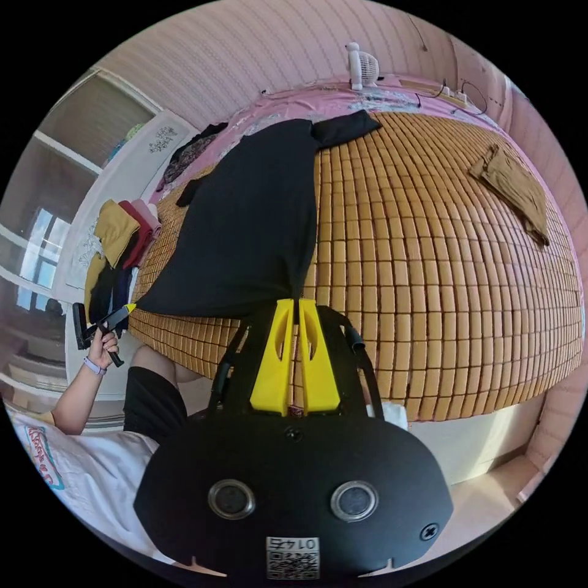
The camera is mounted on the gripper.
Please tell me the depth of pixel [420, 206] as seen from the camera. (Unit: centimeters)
23.6 cm

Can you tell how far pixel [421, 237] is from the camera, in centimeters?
22.9 cm

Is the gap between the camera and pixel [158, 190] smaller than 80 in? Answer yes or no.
Yes

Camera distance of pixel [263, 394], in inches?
2.4 in

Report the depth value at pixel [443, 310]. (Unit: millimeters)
196 mm

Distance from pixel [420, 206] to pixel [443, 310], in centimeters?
19.3 cm

